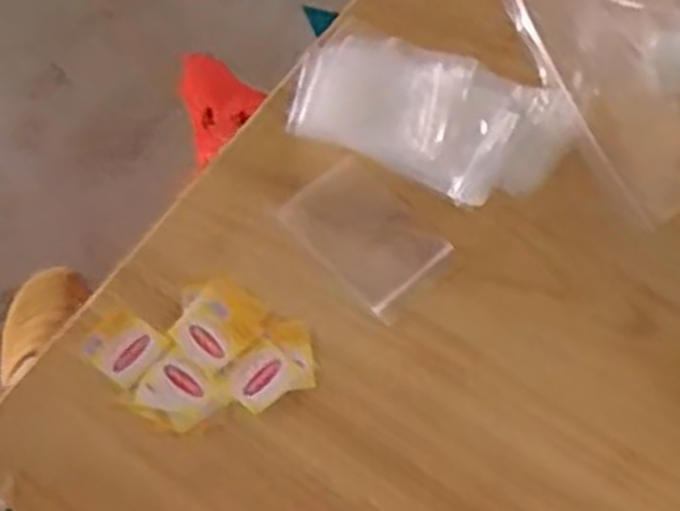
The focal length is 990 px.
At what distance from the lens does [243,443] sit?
0.564 meters

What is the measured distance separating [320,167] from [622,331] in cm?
21.2

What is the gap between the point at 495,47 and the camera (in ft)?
2.281

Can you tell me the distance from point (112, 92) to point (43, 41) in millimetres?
115

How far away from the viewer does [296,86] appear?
2.175 feet

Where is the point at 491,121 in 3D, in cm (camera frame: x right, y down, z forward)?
(9.7, -8.7, 63.6)

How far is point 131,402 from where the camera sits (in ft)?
1.865

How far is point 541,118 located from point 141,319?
289 mm

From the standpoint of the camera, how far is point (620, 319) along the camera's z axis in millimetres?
596

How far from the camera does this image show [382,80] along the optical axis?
0.654 metres

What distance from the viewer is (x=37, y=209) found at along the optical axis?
132.1 centimetres

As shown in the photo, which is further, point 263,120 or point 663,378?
point 263,120

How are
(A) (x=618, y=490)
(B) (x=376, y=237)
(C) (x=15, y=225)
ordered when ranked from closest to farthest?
(A) (x=618, y=490)
(B) (x=376, y=237)
(C) (x=15, y=225)

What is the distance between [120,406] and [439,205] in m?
0.228

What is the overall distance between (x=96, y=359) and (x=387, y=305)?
0.176 metres

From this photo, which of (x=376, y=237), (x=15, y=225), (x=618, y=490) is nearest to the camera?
(x=618, y=490)

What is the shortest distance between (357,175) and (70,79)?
0.821 metres

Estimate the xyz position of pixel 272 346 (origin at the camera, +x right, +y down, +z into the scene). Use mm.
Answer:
(-40, 53, 587)

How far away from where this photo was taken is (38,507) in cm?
54.0

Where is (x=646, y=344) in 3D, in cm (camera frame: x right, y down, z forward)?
(17.8, 5.1, 58.7)

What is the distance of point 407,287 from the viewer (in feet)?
1.996

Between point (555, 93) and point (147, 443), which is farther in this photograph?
point (555, 93)

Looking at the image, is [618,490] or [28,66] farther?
[28,66]
